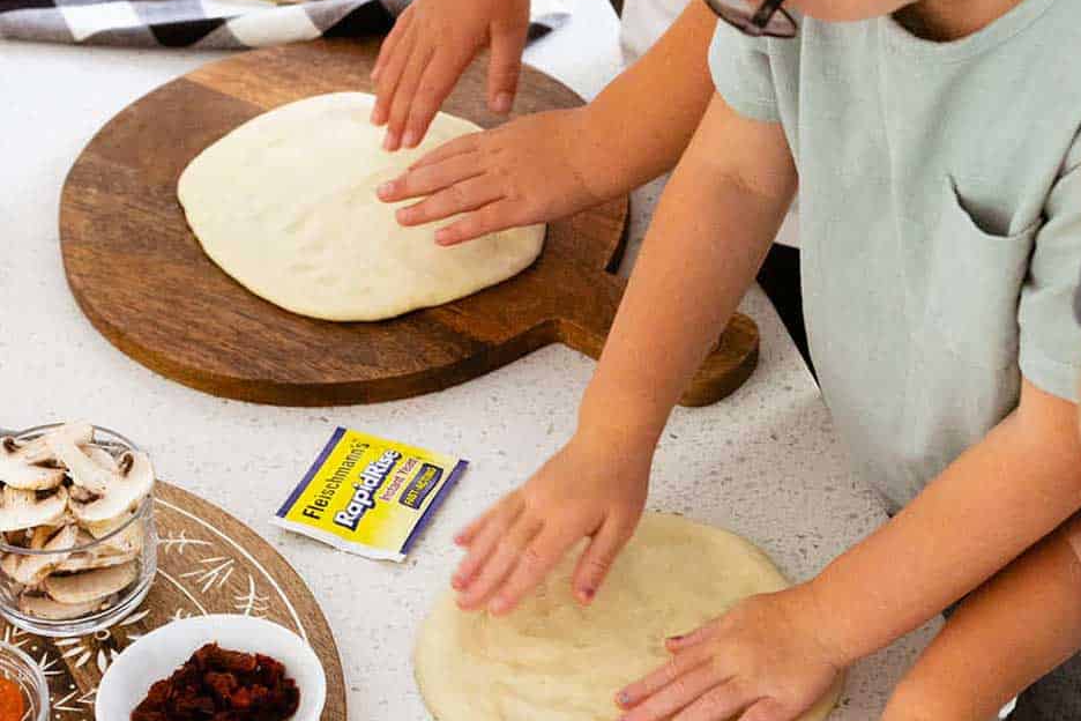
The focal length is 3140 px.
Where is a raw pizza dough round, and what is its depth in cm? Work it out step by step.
Location: (593, 658)
Edges: (434, 711), (784, 582)
Size in the image = sqrt((784 - 434)^2 + (711 - 582)^2) = 373 px
Actual size: about 17.3 cm
Distance = focal length * actual size / size in the image = 3140 * 17.3 / 373 = 145.6 cm
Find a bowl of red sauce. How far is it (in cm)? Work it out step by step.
Location: (210, 699)
Edges: (96, 720), (325, 678)
Size in the image = sqrt((325 - 96)^2 + (720 - 678)^2) = 233 px
Actual size: about 10.3 cm
Distance = focal length * actual size / size in the image = 3140 * 10.3 / 233 = 138.8 cm
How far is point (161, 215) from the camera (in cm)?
170.4
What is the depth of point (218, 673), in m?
1.40
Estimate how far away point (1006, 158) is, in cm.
141.0
